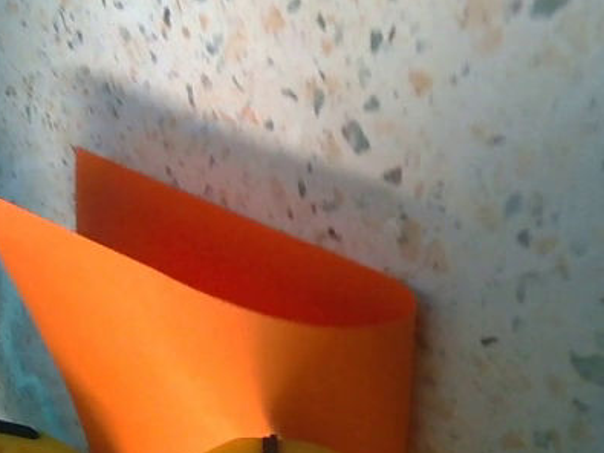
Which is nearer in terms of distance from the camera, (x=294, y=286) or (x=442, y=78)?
(x=442, y=78)

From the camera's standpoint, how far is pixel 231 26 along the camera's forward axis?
0.309ft

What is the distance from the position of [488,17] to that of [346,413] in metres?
0.055

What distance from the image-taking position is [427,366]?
3.24 inches

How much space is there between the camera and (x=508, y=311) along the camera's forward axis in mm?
73

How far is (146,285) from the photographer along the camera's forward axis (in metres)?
0.113

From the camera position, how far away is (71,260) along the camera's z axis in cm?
13.0

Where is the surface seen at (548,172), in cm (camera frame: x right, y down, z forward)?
(2.7, -0.6, 6.7)

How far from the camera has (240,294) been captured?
106 millimetres

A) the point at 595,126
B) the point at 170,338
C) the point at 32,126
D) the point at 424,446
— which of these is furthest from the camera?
the point at 32,126

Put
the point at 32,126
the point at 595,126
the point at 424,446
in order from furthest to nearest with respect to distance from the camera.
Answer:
the point at 32,126 > the point at 424,446 > the point at 595,126

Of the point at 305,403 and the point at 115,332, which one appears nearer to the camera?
the point at 305,403

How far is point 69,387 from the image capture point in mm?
157

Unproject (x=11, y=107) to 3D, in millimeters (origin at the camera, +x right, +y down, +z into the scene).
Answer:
(-76, -31, 153)

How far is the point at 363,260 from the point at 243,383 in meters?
0.031

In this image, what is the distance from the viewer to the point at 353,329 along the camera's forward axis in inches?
3.23

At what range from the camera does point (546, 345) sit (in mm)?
71

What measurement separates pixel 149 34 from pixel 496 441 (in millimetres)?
87

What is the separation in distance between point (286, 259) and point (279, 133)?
0.020 m

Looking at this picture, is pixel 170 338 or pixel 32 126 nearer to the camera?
pixel 170 338

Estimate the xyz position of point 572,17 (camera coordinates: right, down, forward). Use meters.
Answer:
(0.027, -0.021, 0.062)

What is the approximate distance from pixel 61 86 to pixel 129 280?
1.97 inches
